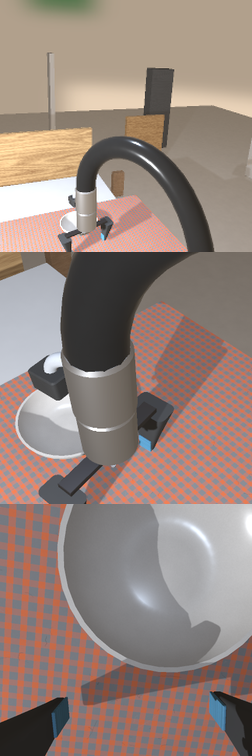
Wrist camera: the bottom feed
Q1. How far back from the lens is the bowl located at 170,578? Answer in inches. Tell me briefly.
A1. The range from the camera to the bowl located at 170,578 is 3.9 inches.

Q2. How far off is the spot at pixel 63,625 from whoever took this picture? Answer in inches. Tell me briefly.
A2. The spot at pixel 63,625 has a depth from the camera of 4.4 inches.

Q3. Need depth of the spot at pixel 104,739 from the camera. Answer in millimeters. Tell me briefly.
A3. The estimated depth of the spot at pixel 104,739 from the camera is 123 millimeters.

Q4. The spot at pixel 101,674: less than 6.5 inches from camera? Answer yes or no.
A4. yes

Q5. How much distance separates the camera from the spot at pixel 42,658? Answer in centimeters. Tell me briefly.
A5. The z-distance from the camera to the spot at pixel 42,658 is 11.6 centimeters.

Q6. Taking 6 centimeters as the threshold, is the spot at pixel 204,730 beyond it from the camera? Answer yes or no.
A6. yes

